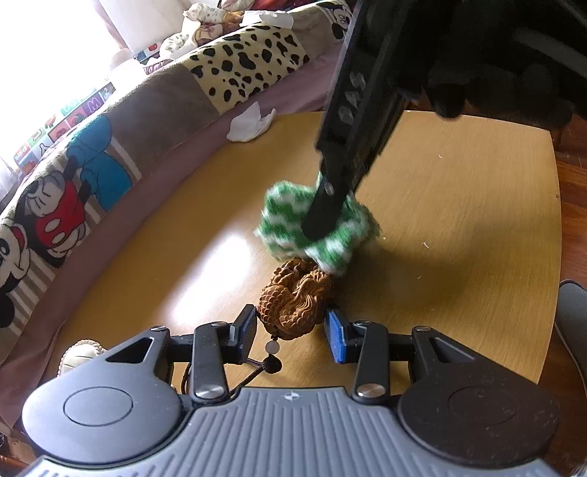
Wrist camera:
How far back is the crumpled white tissue at 250,123 relative to the cartoon-print blanket at 66,206, as seen by the camera? Use a full sentence.
Answer:
The depth gap between the cartoon-print blanket at 66,206 and the farther crumpled white tissue at 250,123 is 5.2 in.
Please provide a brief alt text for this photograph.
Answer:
Gripper at a carved ornament beside patterned fabric
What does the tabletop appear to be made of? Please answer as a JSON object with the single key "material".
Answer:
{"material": "wood"}
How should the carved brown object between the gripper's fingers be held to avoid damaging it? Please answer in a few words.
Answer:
Gently but securely, by its sides
